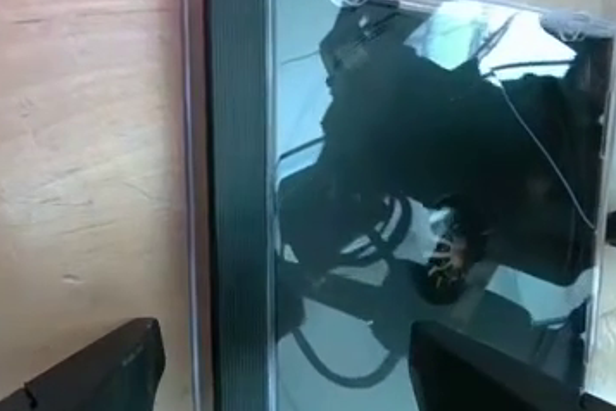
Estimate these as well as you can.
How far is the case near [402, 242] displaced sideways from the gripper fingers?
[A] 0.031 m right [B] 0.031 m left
A
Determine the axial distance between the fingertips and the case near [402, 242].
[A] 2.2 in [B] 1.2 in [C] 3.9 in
B
